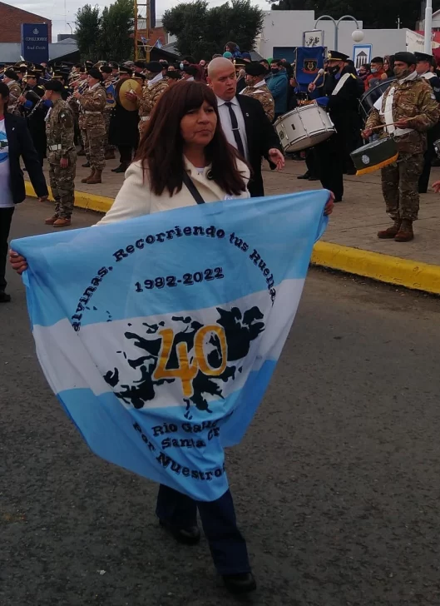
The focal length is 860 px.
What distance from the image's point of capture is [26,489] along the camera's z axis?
386 cm

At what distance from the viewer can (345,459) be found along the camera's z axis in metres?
4.14

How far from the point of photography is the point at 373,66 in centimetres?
1650

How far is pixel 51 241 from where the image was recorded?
2.99 m

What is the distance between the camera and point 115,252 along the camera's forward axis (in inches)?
116

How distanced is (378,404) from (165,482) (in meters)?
2.16

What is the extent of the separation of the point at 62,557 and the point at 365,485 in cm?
138

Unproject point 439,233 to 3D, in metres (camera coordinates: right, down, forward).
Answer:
(2.35, -0.74, 9.22)

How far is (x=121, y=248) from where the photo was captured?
2.95m

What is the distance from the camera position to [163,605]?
9.86 feet

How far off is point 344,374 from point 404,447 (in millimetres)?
1161

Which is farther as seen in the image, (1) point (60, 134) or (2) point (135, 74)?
(2) point (135, 74)

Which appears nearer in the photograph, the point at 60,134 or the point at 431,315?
the point at 431,315

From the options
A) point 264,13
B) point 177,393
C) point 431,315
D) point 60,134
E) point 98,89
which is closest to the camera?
point 177,393

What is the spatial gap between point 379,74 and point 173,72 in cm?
412

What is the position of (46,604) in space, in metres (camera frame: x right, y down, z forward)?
(-0.61, 1.06, 3.02)

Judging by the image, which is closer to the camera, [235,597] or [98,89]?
[235,597]

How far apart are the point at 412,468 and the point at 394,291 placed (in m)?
3.76

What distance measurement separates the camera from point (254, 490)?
383 cm

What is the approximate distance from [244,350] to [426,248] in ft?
19.2

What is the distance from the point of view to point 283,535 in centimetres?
346

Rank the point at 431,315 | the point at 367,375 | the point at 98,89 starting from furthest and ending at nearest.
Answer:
the point at 98,89 → the point at 431,315 → the point at 367,375

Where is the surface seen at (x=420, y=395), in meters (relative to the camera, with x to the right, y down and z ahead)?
(1.16, 0.54, 4.98)
